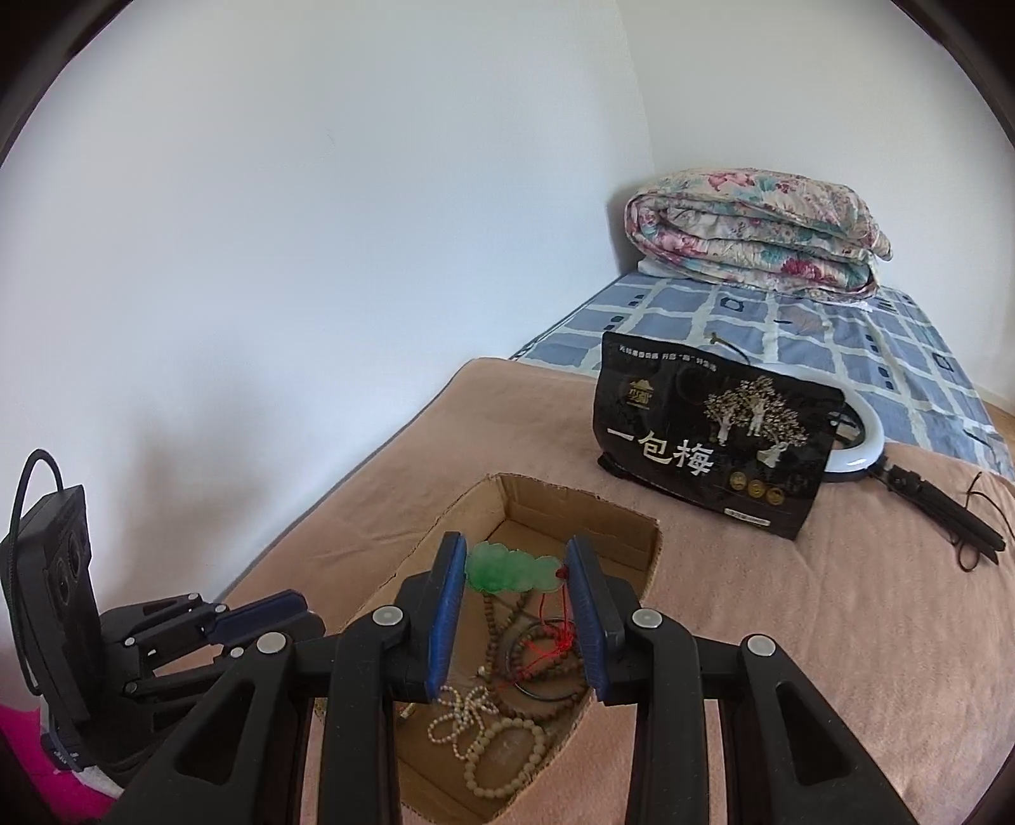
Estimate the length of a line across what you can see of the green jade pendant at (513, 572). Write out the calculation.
Real size ≈ 1.5 cm
Edge pixels: (510, 592), (517, 549)
Apparent size = √((517 − 510)² + (592 − 549)²) = 44 px
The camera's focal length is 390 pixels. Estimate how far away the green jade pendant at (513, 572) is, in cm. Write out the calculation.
Depth = focal length × real size ÷ apparent size = 390 × 1.5 ÷ 44 = 13.3 cm
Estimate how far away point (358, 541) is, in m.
0.40
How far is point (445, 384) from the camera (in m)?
0.62
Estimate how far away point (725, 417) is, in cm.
30.5
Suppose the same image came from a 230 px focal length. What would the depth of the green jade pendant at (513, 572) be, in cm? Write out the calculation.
Depth = focal length × real size ÷ apparent size = 230 × 1.5 ÷ 44 = 7.8 cm
